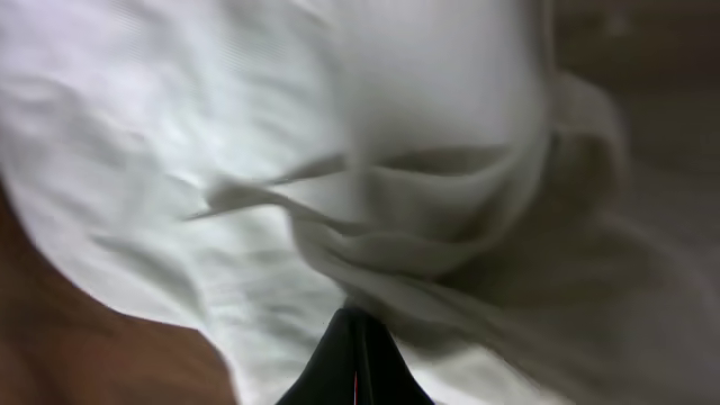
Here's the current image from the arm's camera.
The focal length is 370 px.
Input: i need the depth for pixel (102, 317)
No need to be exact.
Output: Approx. 0.17m.
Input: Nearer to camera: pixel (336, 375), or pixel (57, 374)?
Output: Pixel (336, 375).
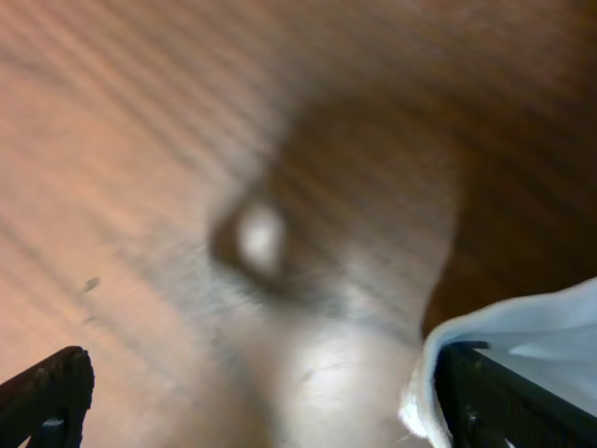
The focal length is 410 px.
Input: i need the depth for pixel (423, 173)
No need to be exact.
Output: Approx. 0.10m.
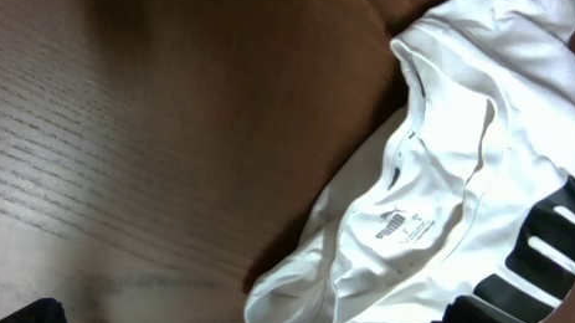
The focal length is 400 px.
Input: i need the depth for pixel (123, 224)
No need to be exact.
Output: Approx. 0.22m.
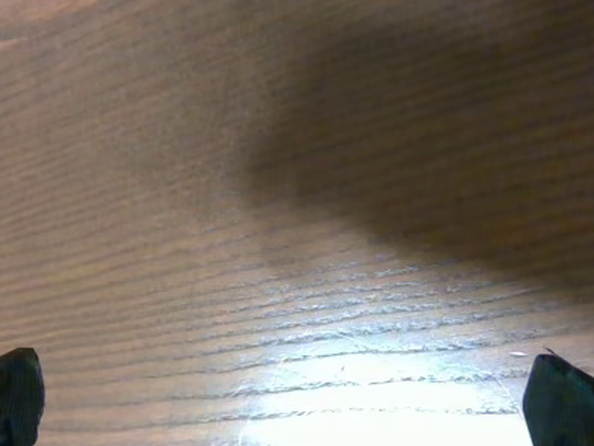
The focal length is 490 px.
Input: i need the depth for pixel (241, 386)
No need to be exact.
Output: Approx. 0.17m.
